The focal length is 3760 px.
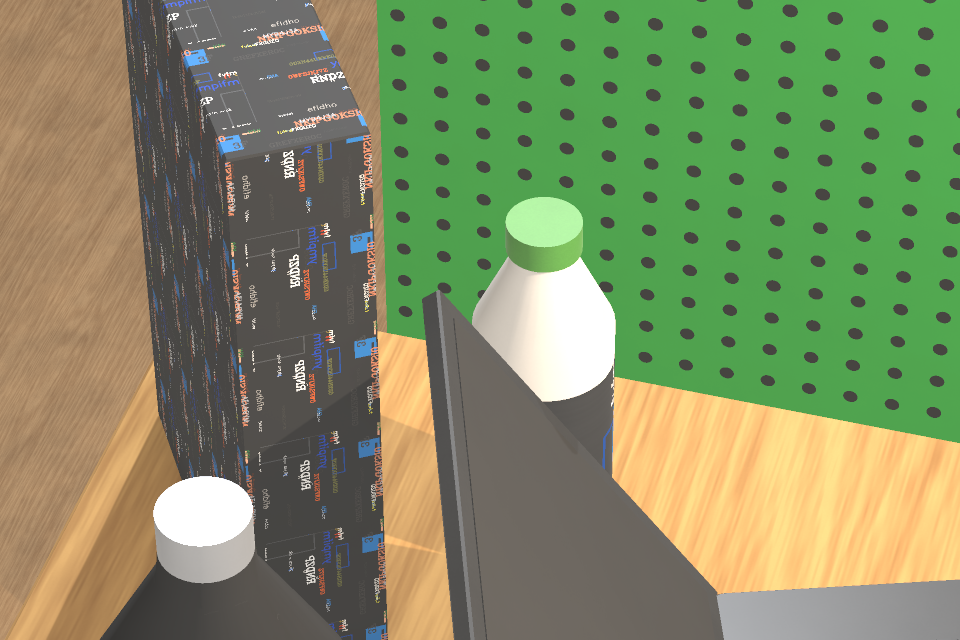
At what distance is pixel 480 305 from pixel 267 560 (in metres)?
0.135

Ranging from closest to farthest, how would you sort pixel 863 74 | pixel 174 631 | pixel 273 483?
pixel 174 631
pixel 273 483
pixel 863 74

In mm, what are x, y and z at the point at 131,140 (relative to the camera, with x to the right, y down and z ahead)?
(-285, -147, 3069)

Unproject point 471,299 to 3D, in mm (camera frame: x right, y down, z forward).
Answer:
(-5, -11, 2067)

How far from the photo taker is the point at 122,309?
2.915 metres

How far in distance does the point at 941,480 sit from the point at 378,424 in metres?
0.295

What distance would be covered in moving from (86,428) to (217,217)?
1.487 meters

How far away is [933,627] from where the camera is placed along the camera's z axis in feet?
4.949

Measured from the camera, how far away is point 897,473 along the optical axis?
1591mm

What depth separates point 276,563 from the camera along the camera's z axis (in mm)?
1442

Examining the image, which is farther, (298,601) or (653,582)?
(653,582)

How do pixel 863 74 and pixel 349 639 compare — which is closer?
pixel 349 639

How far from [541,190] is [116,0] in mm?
1273

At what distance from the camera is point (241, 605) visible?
114.6 centimetres

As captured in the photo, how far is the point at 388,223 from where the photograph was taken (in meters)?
2.048

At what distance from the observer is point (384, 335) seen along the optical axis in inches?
65.29

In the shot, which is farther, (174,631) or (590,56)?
(590,56)

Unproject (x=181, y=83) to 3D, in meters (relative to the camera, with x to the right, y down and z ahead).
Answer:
(-0.109, -0.086, 1.365)

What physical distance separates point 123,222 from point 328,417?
1613 mm

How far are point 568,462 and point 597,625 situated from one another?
0.081 meters

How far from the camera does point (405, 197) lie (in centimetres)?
203.2

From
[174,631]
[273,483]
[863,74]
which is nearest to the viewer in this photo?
[174,631]

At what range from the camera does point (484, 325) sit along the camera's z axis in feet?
4.842
